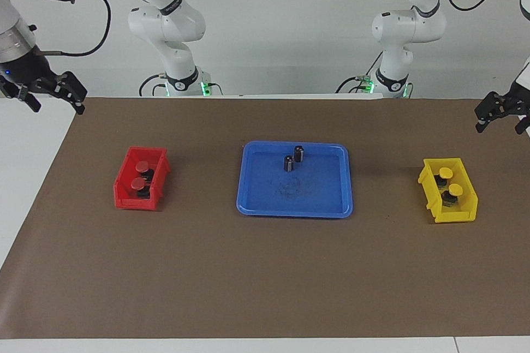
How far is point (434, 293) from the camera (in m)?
0.85
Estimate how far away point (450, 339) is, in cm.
78.5
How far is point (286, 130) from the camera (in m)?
1.16
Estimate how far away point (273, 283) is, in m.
0.86
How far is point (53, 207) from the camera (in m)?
0.97
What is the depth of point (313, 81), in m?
1.99
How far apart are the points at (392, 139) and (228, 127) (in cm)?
56.4
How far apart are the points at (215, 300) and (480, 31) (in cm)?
183.1
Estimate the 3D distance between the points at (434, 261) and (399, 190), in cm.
22.7
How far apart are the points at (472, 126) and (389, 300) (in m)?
0.70
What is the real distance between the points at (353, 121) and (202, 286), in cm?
72.7
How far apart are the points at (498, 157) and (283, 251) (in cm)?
78.0
